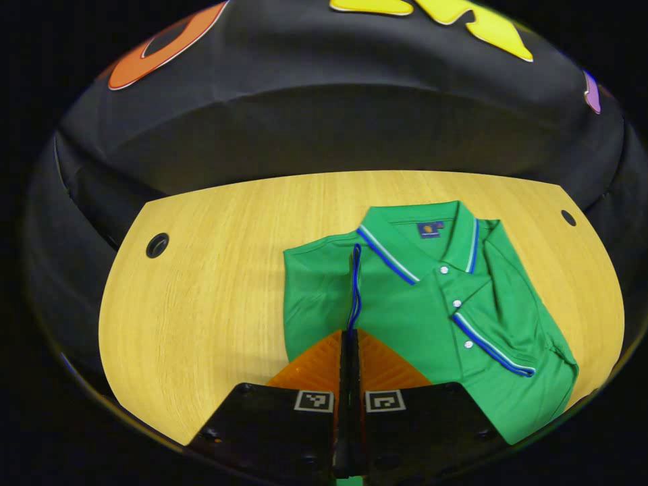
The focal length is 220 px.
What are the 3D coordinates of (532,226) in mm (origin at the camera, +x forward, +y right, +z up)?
(249, 366, 37)

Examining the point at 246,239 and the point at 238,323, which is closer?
the point at 238,323

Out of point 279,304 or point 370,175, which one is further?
point 370,175

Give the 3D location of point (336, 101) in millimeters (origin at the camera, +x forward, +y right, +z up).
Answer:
(237, 9, 220)

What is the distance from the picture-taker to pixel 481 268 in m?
0.219

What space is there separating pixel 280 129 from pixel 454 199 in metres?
0.304

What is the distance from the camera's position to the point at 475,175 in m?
0.336

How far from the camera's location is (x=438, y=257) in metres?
0.242

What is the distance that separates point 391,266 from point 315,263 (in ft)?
0.297

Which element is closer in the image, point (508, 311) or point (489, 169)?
point (508, 311)

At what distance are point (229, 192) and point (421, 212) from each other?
32.6 cm

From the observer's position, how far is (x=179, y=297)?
23.4cm

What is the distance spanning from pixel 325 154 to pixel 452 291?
0.293m

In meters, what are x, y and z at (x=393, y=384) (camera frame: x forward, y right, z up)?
(0.074, 0.028, -0.072)

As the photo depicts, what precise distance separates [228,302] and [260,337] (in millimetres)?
63

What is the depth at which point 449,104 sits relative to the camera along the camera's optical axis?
221 mm

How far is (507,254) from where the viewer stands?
214 mm

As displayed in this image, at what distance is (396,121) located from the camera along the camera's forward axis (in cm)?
26.3

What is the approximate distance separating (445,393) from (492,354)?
17.4 centimetres

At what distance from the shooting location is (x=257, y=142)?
290 millimetres

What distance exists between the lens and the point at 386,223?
276 mm
